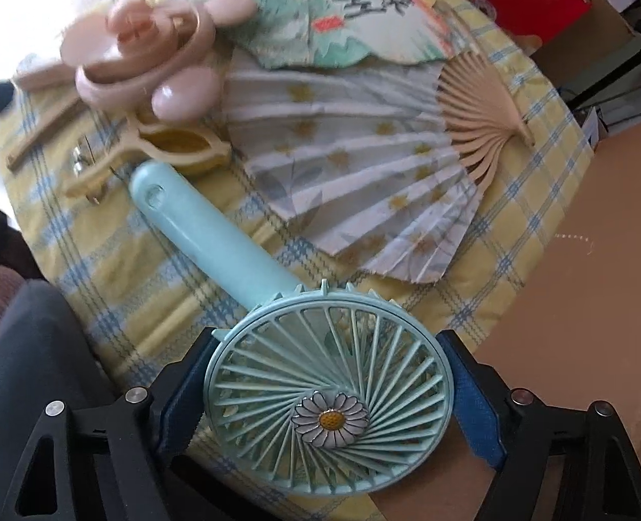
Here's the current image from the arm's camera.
- Does pixel (528, 404) sit beyond the 3 cm mark from the camera? True or false?
= True.
- Give me the direct distance from pixel (582, 284) to pixel (148, 222). Give it in cm.
= 22.3
- Between pixel (351, 303) and pixel (582, 284), which is further from where the shot was taken?
= pixel (582, 284)
- Estimate depth: pixel (404, 212). Give it in cm.
= 15.4
